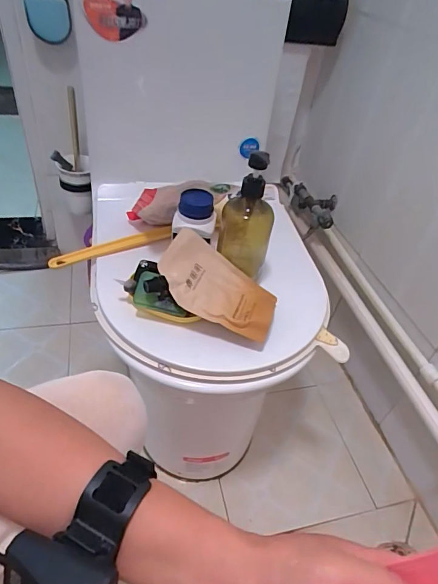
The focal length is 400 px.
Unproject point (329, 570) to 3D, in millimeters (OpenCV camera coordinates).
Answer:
(64, 161, 232)

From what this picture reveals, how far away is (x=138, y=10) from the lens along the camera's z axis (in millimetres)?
594

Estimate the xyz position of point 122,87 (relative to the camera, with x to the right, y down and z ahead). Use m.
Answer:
(-0.194, -0.410, 0.804)

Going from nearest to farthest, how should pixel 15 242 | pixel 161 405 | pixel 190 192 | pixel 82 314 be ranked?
pixel 190 192 < pixel 161 405 < pixel 82 314 < pixel 15 242

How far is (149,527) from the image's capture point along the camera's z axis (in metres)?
0.253

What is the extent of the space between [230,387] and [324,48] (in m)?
0.929

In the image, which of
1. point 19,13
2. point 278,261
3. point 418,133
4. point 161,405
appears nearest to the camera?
point 161,405

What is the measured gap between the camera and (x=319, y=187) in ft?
3.975

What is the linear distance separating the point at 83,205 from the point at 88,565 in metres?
0.897

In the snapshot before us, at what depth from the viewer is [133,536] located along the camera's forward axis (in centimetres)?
25.0

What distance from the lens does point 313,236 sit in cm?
104.0

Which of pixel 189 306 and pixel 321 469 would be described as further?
pixel 321 469

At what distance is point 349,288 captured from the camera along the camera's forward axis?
1017 millimetres

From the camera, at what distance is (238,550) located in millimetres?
244

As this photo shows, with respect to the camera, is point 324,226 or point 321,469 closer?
point 321,469

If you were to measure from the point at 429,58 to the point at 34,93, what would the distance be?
0.859 meters

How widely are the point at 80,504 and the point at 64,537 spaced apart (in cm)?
2.0

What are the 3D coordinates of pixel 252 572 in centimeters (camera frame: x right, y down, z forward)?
(2.0, 16.6, 23.7)

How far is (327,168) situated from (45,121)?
0.772 meters

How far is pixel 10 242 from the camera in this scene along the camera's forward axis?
1168mm

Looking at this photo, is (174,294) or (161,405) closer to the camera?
(174,294)

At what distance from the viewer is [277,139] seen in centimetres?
109.0

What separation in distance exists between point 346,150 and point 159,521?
3.648 ft
